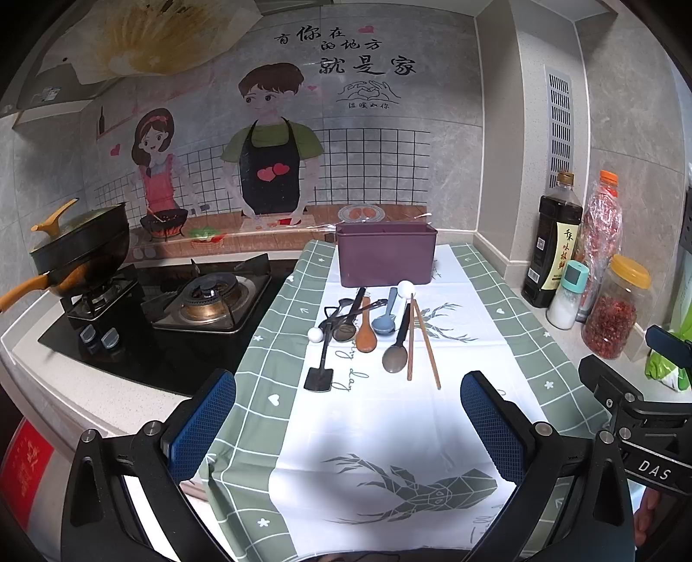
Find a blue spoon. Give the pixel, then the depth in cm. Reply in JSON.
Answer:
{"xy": [383, 322], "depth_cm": 41.2}

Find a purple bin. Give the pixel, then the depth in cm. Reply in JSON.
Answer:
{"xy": [385, 252], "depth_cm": 48.3}

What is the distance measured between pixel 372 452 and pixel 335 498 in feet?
0.200

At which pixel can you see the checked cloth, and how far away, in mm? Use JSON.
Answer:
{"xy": [389, 432], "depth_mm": 247}

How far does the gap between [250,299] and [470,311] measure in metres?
0.400

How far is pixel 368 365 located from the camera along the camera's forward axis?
337mm

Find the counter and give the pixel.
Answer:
(584, 346)

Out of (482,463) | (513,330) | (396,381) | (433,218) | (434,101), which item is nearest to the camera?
(482,463)

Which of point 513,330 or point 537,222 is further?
point 537,222

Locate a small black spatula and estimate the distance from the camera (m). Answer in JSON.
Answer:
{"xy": [319, 376], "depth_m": 0.323}

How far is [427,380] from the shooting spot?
0.308m

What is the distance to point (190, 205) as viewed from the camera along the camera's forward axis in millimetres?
656

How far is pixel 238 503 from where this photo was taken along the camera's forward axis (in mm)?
169

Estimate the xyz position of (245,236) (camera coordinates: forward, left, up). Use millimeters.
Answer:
(691, 281, 154)

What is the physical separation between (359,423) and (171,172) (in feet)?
2.630

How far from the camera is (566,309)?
0.350 metres

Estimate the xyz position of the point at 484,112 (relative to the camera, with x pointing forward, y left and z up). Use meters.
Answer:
(0.490, -0.346, 0.454)

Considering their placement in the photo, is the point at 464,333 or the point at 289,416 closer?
the point at 289,416

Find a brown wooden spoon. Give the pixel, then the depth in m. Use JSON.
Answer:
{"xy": [366, 335], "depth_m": 0.379}

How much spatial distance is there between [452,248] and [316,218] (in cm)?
36.1

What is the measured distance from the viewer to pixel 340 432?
252 mm

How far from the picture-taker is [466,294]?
480 mm

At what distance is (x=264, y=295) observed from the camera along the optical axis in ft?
1.624
